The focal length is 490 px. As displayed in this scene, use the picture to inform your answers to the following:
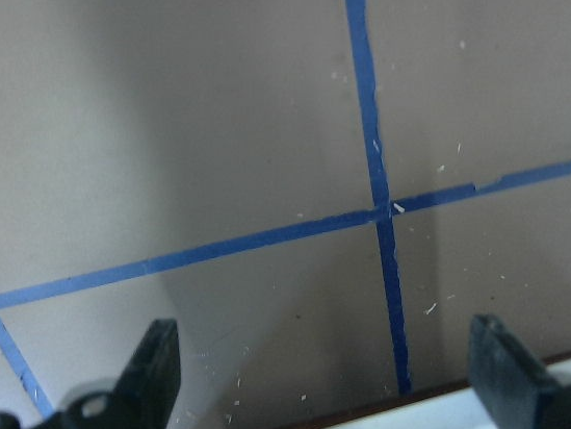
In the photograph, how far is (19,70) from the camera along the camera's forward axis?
9.03 inches

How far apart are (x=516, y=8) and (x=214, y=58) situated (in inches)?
5.93

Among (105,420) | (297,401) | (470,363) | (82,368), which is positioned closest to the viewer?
(105,420)

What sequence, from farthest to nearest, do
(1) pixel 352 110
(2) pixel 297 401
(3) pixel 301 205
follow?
1. (2) pixel 297 401
2. (3) pixel 301 205
3. (1) pixel 352 110

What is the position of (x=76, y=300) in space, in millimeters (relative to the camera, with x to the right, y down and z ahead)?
(-123, 51, 288)

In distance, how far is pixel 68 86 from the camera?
0.235 meters

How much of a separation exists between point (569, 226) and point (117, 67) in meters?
0.274

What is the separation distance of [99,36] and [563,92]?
239 mm

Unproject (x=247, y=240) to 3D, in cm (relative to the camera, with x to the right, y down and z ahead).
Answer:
(-2.2, 1.5, 28.0)

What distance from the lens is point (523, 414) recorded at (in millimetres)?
108

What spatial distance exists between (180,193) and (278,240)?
6.2cm

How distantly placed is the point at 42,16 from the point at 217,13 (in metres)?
0.080

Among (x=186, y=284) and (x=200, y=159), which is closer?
(x=200, y=159)

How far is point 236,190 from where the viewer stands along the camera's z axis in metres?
0.266

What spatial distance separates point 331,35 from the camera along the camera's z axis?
0.235 m

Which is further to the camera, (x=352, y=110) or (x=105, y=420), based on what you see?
(x=352, y=110)

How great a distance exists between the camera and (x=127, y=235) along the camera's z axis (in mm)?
273

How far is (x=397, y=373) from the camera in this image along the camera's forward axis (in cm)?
33.6

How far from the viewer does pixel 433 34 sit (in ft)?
0.783

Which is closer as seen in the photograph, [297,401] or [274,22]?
[274,22]

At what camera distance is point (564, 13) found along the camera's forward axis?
24.0 centimetres

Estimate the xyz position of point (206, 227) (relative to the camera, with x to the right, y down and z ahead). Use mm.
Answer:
(-45, 7, 274)

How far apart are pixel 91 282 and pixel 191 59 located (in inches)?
5.57
